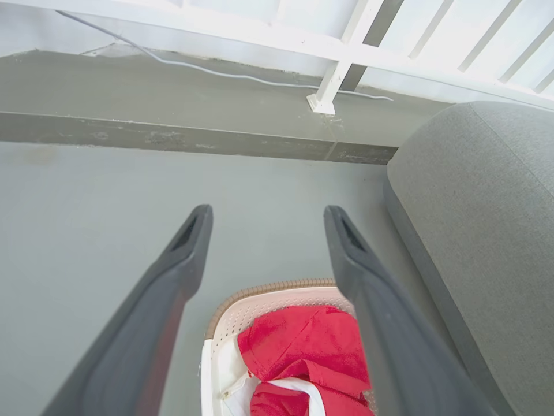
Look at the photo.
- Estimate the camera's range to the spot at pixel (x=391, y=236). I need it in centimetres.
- The spot at pixel (x=391, y=236) has a depth from the camera of 69.4 cm.
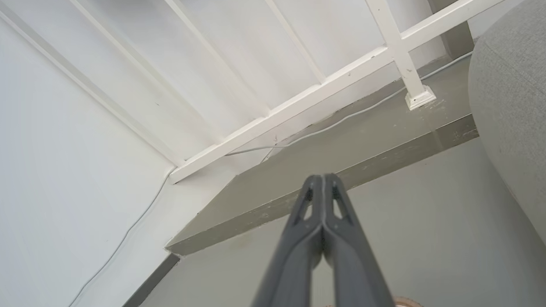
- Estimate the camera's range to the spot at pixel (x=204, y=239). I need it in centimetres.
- The spot at pixel (x=204, y=239) has a depth from the camera of 103.9 cm.
